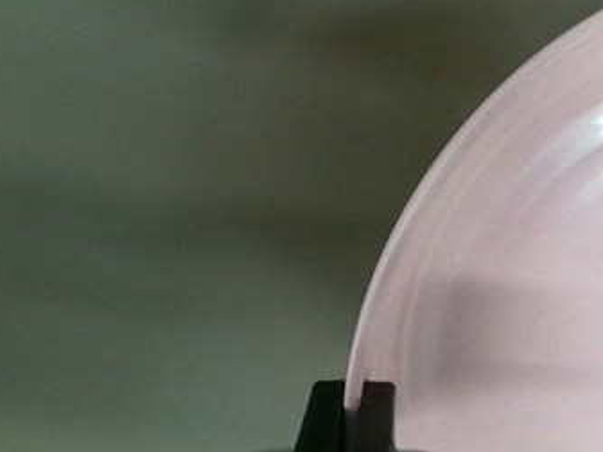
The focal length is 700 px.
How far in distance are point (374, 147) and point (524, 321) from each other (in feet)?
0.442

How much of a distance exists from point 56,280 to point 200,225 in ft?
0.230

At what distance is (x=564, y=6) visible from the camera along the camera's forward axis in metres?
0.263

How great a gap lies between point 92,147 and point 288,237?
90mm

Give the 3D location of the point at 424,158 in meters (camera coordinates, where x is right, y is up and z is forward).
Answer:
(0.053, 0.029, 0.297)

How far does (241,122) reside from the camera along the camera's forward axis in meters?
0.291

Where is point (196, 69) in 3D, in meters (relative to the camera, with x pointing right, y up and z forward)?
(-0.041, 0.063, 0.280)

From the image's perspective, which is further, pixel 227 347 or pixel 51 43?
pixel 227 347

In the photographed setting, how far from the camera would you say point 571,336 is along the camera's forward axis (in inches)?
7.00

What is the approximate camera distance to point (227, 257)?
322mm

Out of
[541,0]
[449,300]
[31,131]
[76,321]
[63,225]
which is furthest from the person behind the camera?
[76,321]

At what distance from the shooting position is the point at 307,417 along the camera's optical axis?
0.149 m

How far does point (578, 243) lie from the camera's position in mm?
166

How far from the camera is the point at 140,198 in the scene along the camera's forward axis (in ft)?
1.011

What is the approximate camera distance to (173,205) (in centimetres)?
30.9

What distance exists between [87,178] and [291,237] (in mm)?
89

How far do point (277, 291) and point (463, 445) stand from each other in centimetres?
15.4

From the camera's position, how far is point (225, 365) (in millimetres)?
351

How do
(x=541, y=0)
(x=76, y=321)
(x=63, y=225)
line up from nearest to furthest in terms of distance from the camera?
1. (x=541, y=0)
2. (x=63, y=225)
3. (x=76, y=321)

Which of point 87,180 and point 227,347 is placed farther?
point 227,347

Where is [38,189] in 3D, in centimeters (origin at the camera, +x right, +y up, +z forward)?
(-10.9, 1.6, 30.7)

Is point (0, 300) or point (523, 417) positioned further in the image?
point (0, 300)

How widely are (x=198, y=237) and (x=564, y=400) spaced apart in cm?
18.0
